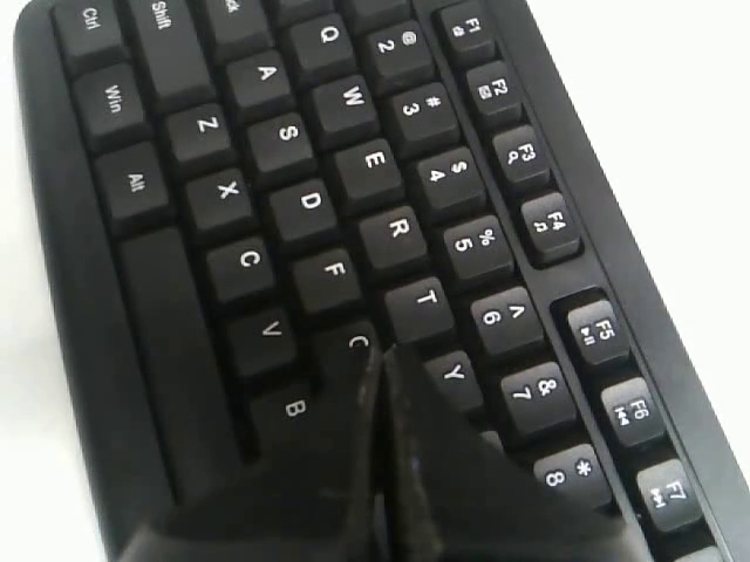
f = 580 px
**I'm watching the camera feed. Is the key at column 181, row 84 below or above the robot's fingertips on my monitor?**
above

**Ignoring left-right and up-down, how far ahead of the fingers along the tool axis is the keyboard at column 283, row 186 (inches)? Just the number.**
1.8

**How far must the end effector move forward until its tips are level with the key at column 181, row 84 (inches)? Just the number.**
2.3

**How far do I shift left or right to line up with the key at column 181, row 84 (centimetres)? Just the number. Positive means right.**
-5.1

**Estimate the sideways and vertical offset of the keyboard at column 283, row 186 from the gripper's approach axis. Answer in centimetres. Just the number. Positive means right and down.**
[-2.4, -3.9]

